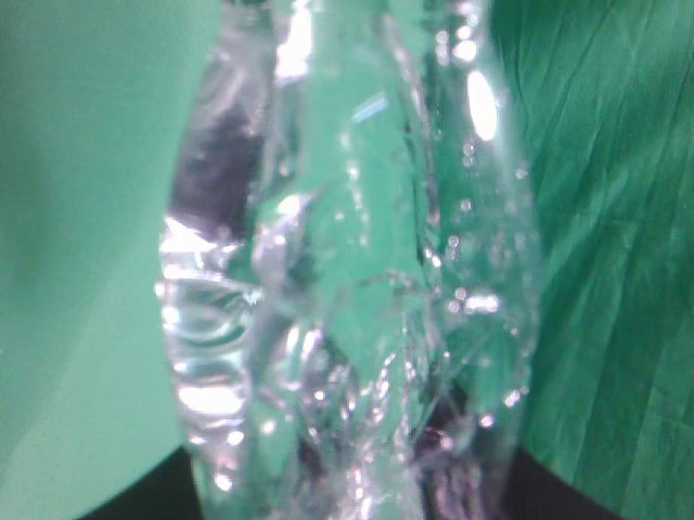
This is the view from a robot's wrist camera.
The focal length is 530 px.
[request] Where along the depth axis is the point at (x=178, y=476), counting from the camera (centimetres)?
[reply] Somewhere near 7.3 cm.
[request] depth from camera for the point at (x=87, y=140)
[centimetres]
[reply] It's 18.1 cm away.
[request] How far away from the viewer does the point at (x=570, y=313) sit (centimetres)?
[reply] Its depth is about 35.3 cm.
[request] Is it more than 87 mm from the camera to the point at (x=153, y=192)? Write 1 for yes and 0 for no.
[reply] 1
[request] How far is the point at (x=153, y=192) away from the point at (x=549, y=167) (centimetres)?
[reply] Close to 26.4 cm.
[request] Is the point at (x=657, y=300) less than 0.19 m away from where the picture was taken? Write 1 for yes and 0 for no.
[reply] 0
